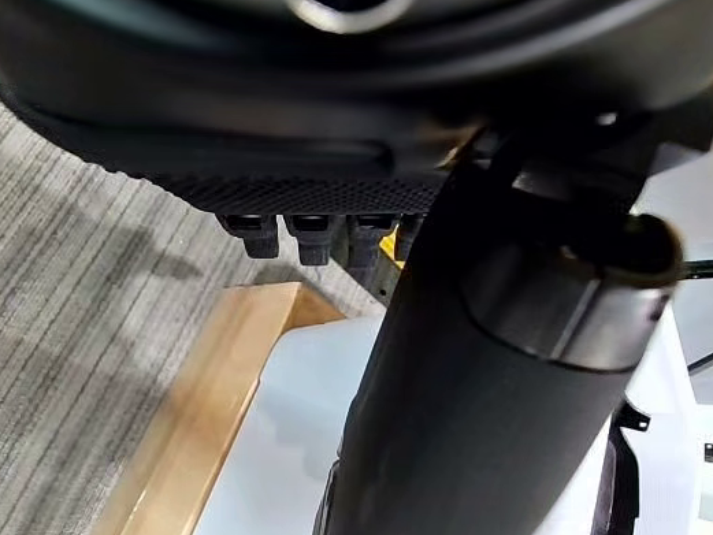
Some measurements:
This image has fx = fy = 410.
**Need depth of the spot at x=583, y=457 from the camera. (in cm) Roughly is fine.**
7 centimeters or so.

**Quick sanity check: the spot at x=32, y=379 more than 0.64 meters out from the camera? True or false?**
false

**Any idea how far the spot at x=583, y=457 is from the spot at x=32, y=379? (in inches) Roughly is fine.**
The distance is about 21 inches.

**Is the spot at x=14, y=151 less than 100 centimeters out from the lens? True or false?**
true

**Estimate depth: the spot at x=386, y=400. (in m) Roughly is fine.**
I'd say 0.08 meters.

